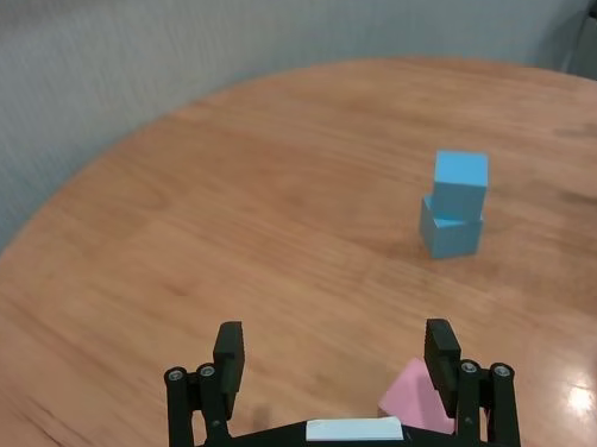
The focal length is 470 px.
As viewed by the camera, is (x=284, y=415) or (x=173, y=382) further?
(x=284, y=415)

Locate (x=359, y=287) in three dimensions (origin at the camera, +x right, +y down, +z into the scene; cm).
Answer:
(3.8, 4.0, 29.4)

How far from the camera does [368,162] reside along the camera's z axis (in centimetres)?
38.6

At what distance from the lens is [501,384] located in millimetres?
137

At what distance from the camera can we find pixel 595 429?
219 millimetres

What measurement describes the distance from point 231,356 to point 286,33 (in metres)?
0.466

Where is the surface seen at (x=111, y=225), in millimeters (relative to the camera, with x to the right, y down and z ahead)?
(-144, 1, 359)

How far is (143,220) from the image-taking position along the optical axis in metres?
0.360

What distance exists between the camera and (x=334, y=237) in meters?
0.327

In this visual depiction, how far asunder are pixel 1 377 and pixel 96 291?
7.0 centimetres

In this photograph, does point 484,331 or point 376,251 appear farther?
point 376,251

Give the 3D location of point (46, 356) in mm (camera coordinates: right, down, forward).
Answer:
(-149, 78, 279)

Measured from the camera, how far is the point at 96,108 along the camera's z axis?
1.401ft

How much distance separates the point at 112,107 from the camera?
17.20 inches

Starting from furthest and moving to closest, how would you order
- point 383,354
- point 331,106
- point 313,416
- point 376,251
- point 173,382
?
point 331,106, point 376,251, point 383,354, point 313,416, point 173,382

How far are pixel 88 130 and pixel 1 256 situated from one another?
0.142 m

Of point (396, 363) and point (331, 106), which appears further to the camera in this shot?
point (331, 106)

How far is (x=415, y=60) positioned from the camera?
0.513 meters

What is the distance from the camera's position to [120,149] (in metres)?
0.437

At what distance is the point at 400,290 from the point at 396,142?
6.36 inches

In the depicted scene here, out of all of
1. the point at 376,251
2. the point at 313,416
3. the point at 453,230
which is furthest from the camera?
the point at 376,251

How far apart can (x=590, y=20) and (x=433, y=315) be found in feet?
4.196

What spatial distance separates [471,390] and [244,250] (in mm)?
212
